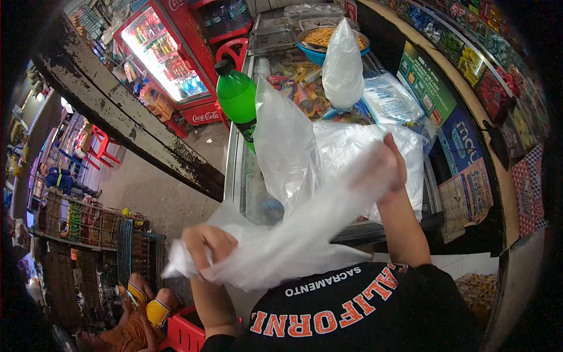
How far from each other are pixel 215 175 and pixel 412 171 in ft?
2.105

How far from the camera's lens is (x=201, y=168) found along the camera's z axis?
0.543 metres

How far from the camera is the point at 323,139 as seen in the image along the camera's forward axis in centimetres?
53.4

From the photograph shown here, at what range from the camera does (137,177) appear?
2030 millimetres

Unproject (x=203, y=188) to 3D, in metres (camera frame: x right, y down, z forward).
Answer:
(-0.254, 0.032, 0.555)

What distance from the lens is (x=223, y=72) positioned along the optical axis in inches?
42.77

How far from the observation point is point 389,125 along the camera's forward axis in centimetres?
45.7

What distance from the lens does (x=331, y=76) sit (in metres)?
0.369

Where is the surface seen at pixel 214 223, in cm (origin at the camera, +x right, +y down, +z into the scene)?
(-10.9, 7.3, 27.6)

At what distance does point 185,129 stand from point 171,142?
71.07 inches

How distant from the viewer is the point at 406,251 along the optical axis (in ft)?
0.708

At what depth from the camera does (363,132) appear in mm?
507

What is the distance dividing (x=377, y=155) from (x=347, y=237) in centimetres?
9.6

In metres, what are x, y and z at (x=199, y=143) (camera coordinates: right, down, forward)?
(-0.866, -0.374, 1.745)

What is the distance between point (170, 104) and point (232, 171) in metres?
1.474

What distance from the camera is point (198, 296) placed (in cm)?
24.6
